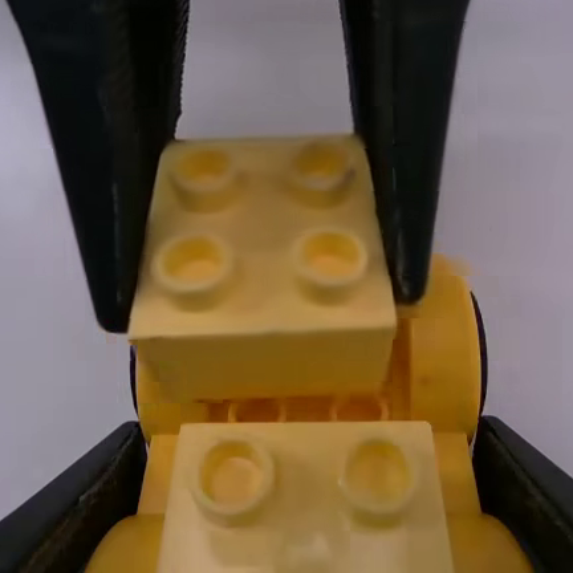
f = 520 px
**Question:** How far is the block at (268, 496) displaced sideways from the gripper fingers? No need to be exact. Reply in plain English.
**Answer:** 5 millimetres to the left to line up with the block at (268, 496).

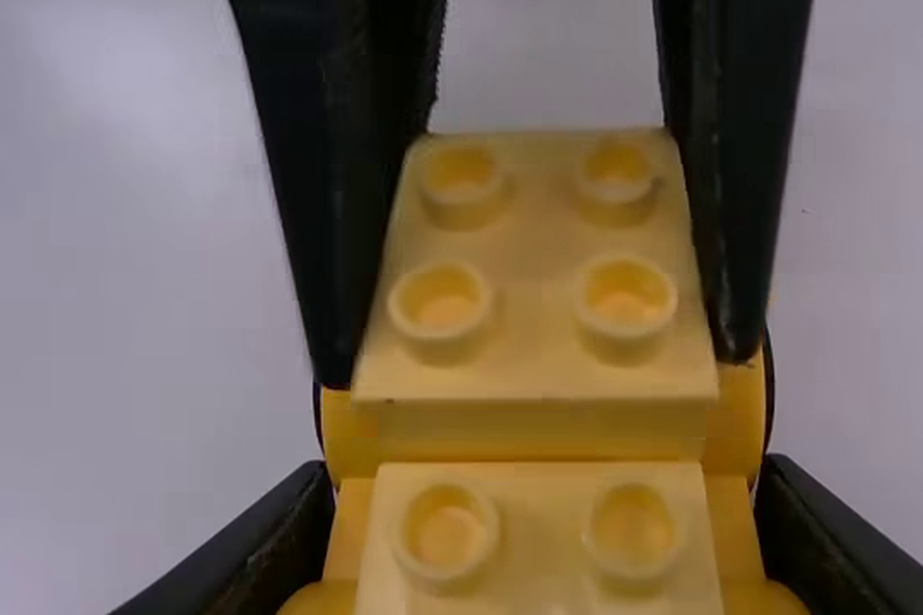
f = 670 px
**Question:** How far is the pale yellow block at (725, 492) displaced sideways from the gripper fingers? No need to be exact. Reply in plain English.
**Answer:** 21 millimetres to the right to line up with the pale yellow block at (725, 492).

